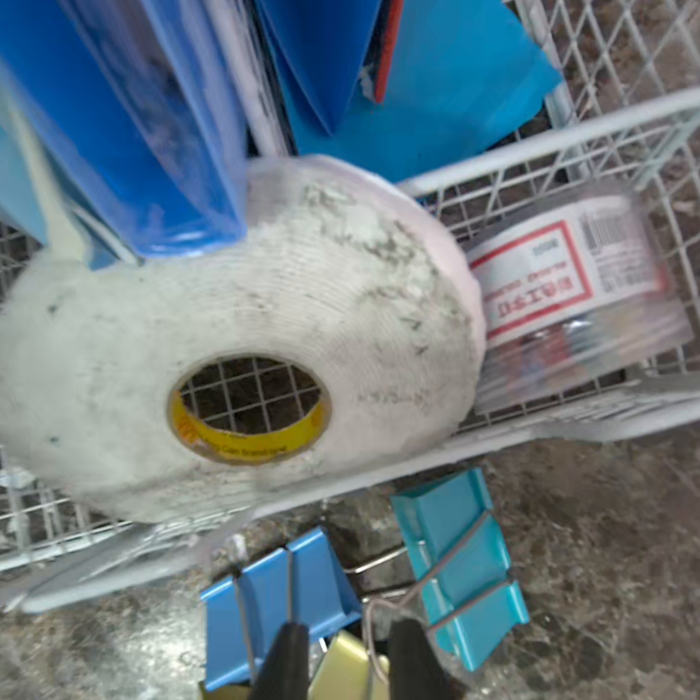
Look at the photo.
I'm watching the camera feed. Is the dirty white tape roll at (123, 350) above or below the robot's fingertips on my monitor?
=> above
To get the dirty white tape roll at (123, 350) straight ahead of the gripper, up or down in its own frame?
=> up
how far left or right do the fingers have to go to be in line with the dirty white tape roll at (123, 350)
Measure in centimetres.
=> left 5.0 centimetres
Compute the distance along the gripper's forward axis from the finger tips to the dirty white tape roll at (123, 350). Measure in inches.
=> 1.4 inches
